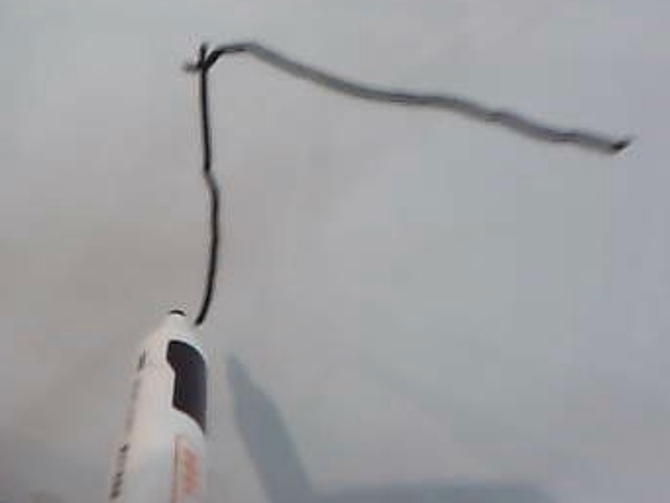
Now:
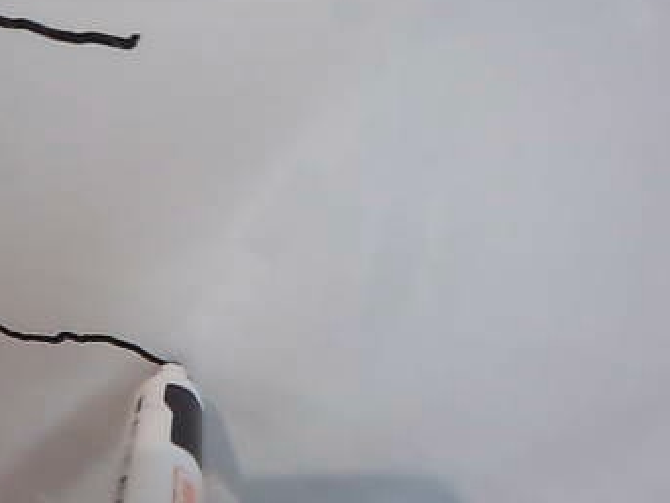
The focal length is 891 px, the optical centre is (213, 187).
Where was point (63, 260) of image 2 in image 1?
[477, 329]
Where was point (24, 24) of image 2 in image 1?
[501, 118]
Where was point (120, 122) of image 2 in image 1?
[581, 216]
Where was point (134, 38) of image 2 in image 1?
[623, 143]
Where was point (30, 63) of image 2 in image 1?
[496, 153]
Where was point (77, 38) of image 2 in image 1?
[557, 137]
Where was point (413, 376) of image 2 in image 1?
out of view
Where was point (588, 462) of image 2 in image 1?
out of view
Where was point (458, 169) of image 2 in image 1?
out of view
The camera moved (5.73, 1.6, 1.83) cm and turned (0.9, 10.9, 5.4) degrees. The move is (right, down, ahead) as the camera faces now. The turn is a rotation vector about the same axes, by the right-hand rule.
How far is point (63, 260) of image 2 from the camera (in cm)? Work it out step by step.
In image 1: (477, 329)
Lens distortion: small
Corrected for the turn = (477, 329) rotated by (-0.9, -10.9, -5.4) degrees = (313, 321)
Parallax in x = 313 - 63 = 250 px
Pixels from centre = 313 - 213 = 100 px
Depth = (focal length · move right - pixels from centre · move ahead) / parallax = (891 · 5.73 - 100 · 1.83) / 250 = (5105.43 - 183) / 250 = 4922.43 / 250 = 19.7 cm
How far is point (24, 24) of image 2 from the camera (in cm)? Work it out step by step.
In image 1: (501, 118)
Lens distortion: small
Corrected for the turn = (501, 118) rotated by (-0.9, -10.9, -5.4) degrees = (316, 117)
Parallax in x = 316 - 24 = 292 px
Pixels from centre = 316 - 213 = 103 px
Depth = (focal length · move right - pixels from centre · move ahead) / parallax = (891 · 5.73 - 103 · 1.83) / 292 = (5105.43 - 188.49) / 292 = 4916.94 / 292 = 16.8 cm
